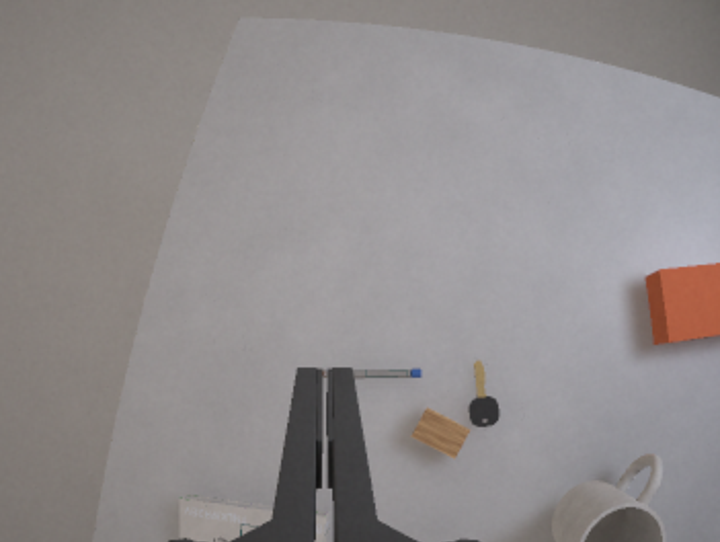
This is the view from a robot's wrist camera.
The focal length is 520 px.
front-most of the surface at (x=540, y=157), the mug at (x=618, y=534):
The mug at (x=618, y=534)
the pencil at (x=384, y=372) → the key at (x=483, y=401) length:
3.3 inches
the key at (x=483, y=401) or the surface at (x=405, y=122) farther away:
The surface at (x=405, y=122)
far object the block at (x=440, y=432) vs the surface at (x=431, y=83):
The surface at (x=431, y=83)
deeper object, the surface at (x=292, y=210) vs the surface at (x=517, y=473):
The surface at (x=292, y=210)
